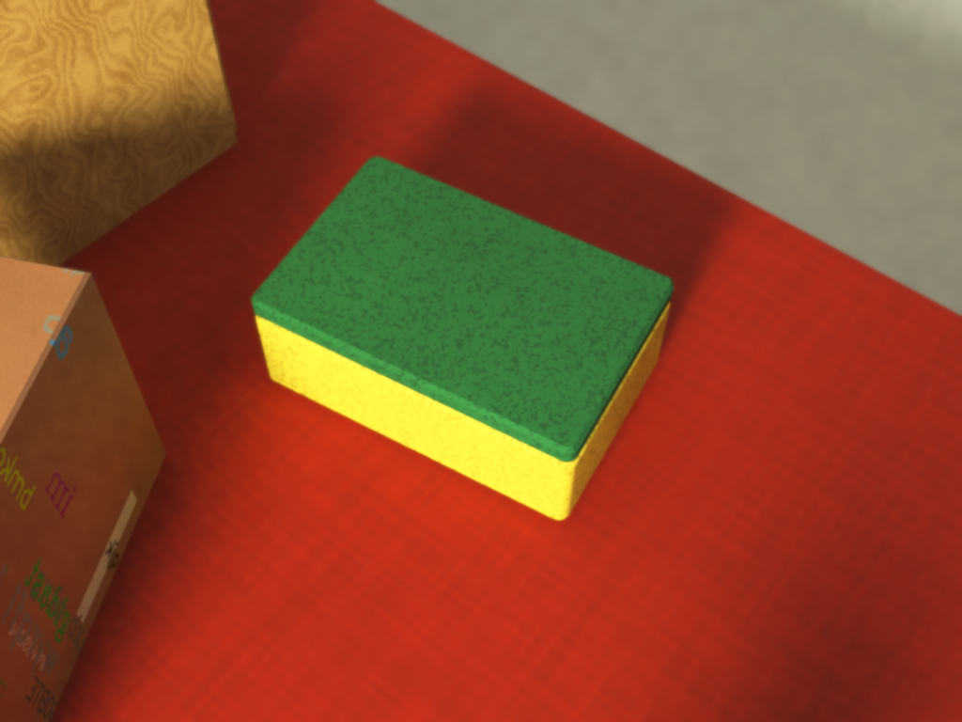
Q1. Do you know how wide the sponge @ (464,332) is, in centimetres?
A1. 6.4 cm

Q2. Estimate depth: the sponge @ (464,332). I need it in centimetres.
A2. 27.7 cm

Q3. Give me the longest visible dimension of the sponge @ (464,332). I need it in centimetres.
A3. 9.2 cm

